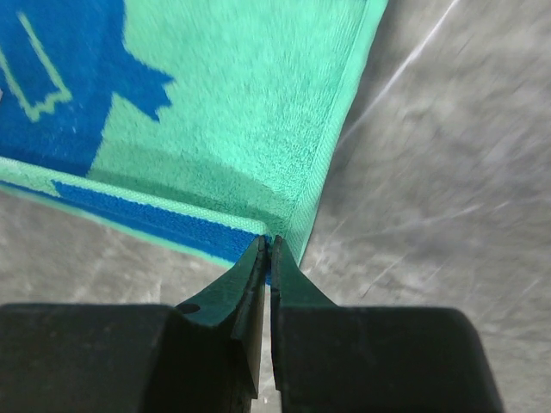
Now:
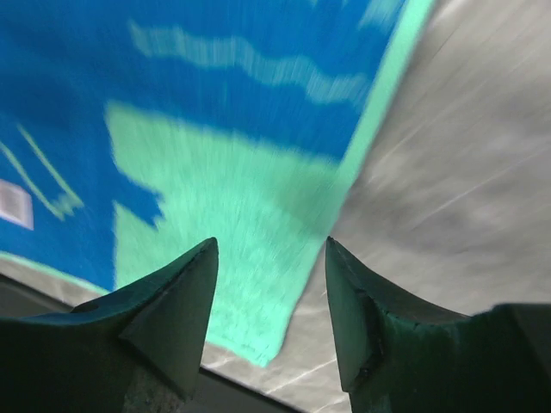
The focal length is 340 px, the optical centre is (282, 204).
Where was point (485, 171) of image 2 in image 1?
[401, 248]
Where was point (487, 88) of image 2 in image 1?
[385, 189]
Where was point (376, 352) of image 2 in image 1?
on the gripper
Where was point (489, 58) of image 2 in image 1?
[381, 169]
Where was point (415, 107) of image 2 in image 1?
[337, 207]
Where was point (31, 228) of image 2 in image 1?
hidden
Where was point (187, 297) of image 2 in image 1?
on the gripper
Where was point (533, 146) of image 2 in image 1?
[431, 226]
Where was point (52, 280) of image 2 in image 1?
hidden
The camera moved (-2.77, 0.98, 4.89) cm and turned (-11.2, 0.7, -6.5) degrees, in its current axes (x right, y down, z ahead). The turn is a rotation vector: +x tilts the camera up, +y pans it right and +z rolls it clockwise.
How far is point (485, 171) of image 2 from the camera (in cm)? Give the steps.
In image 1: (401, 248)
Lens distortion: small
Corrected for the turn = (401, 248) rotated by (11.2, -0.7, 6.5) degrees = (393, 194)
Parallax in x = 393 - 485 = -92 px
Pixels from centre = 393 - 282 = 111 px
Depth = (focal length · move right - pixels from centre · move ahead) / parallax = (340 · (-2.77) - 111 · 4.89) / (-92) = (-941.8 - 542.79) / (-92) = -1484.59 / (-92) = 16.1 cm
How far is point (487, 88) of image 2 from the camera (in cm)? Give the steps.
In image 1: (385, 189)
Lens distortion: small
Corrected for the turn = (385, 189) rotated by (11.2, -0.7, 6.5) degrees = (388, 133)
Parallax in x = 388 - 487 = -99 px
Pixels from centre = 388 - 282 = 106 px
Depth = (focal length · move right - pixels from centre · move ahead) / parallax = (340 · (-2.77) - 106 · 4.89) / (-99) = (-941.8 - 518.34) / (-99) = -1460.14 / (-99) = 14.7 cm
